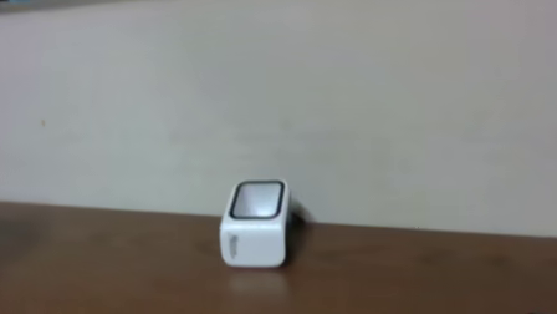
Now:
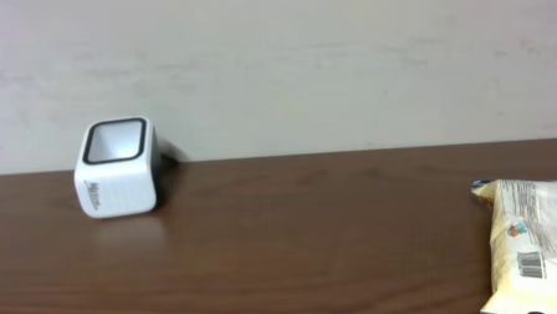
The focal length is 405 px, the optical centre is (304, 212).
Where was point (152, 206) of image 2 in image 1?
[280, 263]
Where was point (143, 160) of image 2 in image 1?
[279, 221]
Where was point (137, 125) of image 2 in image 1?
[277, 187]
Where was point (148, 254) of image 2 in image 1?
[275, 310]
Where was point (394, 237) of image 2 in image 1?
out of view
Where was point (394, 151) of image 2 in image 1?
[521, 238]
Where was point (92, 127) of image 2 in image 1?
[239, 185]
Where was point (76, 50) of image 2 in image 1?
[236, 118]
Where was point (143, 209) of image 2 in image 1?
[272, 265]
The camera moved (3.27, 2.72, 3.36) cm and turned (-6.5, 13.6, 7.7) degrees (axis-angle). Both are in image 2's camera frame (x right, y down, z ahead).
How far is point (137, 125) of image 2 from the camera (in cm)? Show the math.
Same point in image 1: (277, 187)
Lens distortion: small
Corrected for the turn = (277, 187) rotated by (6.5, -13.6, -7.7) degrees = (170, 149)
Parallax in x = 170 - 137 = 33 px
Pixels from centre = 170 - 304 = -134 px
Depth = (focal length * move right - pixels from centre * move ahead) / parallax = (405 * 3.27 - (-134) * 3.36) / 33 = (1324.35 - (-450.24)) / 33 = 1774.59 / 33 = 53.8 cm
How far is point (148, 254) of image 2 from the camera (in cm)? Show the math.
Same point in image 1: (275, 310)
Lens distortion: small
Corrected for the turn = (275, 310) rotated by (6.5, -13.6, -7.7) degrees = (188, 275)
Parallax in x = 188 - 148 = 40 px
Pixels from centre = 188 - 304 = -116 px
Depth = (focal length * move right - pixels from centre * move ahead) / parallax = (405 * 3.27 - (-116) * 3.36) / 40 = (1324.35 - (-389.76)) / 40 = 1714.11 / 40 = 42.9 cm
